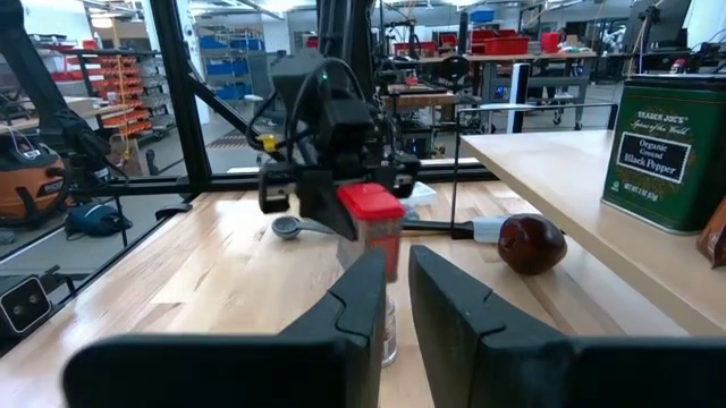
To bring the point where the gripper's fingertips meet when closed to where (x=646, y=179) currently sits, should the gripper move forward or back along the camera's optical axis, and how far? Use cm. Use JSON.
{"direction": "forward", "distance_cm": 10.6}

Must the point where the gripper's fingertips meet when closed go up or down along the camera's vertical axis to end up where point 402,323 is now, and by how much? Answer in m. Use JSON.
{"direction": "down", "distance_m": 0.100}

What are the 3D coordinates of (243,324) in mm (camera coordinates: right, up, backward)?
(-119, -122, -371)

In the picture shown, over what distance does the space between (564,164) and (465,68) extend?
4515mm

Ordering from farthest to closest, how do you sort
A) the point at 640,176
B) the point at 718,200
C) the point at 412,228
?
1. the point at 412,228
2. the point at 640,176
3. the point at 718,200

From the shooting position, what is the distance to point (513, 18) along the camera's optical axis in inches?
171.19

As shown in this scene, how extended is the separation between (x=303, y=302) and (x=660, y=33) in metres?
4.578

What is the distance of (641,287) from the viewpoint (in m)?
0.173

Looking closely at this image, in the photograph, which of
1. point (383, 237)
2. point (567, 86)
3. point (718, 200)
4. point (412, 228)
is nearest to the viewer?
point (718, 200)

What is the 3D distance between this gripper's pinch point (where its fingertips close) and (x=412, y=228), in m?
0.437

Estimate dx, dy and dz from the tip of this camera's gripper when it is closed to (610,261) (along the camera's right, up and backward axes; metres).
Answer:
(0.121, -0.012, -0.084)

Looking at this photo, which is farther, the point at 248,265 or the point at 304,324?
the point at 248,265

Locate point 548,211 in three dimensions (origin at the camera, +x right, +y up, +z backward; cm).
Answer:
(13.1, -0.5, -25.6)

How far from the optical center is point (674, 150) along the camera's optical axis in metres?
0.197

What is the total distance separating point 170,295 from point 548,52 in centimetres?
482.3

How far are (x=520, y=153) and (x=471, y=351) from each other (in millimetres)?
352

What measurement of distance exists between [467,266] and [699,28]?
471.3cm

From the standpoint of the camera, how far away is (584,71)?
14.224 ft

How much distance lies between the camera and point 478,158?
0.397 m

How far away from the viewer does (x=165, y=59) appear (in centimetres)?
65.5

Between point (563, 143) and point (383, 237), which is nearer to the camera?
point (383, 237)

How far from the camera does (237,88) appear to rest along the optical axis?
449.3cm

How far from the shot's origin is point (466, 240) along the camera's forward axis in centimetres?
51.3

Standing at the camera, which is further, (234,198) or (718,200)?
(234,198)

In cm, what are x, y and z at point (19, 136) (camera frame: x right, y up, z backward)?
(-280.2, 55.3, -299.3)

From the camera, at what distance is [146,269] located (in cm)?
47.7

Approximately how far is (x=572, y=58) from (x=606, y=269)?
4.735m
